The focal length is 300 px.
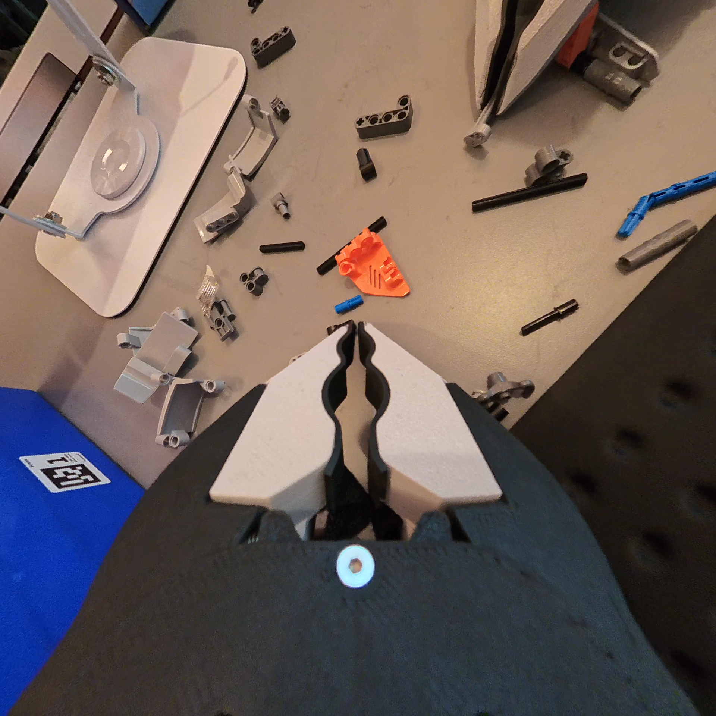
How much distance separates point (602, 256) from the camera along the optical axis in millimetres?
128

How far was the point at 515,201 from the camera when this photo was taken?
0.14 metres

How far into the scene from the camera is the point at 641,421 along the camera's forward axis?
10.1 cm

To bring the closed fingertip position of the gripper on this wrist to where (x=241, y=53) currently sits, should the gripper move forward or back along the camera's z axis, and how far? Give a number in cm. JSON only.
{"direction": "forward", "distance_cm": 7.5}

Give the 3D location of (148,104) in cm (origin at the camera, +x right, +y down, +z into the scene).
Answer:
(-17.6, -21.3, 25.3)

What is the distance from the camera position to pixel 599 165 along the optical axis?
0.13m

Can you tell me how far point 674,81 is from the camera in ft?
0.42

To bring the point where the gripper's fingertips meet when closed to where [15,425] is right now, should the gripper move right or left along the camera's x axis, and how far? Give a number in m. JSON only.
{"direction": "left", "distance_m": 0.229}

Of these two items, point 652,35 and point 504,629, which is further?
point 652,35

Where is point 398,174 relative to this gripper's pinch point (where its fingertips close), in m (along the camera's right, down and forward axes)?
(0.022, -0.087, 0.016)

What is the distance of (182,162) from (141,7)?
0.540ft

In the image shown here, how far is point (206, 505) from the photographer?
6.2 centimetres

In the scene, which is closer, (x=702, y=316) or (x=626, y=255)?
(x=702, y=316)

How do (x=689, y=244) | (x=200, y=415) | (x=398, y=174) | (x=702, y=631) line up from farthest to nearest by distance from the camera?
(x=200, y=415), (x=398, y=174), (x=689, y=244), (x=702, y=631)

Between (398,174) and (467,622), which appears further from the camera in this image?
(398,174)

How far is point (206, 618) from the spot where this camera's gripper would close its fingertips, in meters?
0.12

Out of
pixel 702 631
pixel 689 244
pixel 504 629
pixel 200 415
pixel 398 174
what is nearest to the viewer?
pixel 504 629

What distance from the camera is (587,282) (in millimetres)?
128

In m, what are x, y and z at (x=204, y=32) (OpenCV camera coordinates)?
(-0.126, -0.267, 0.247)

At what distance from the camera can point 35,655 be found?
0.09 meters

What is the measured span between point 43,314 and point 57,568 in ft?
0.82

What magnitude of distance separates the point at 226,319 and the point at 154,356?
0.06 m

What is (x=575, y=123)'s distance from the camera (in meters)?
0.14

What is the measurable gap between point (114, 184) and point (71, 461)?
0.21m

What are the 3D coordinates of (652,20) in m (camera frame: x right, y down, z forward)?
(0.131, -0.150, 0.133)

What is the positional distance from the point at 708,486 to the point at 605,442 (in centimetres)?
2.7

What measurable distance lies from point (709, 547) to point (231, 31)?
15.75 inches
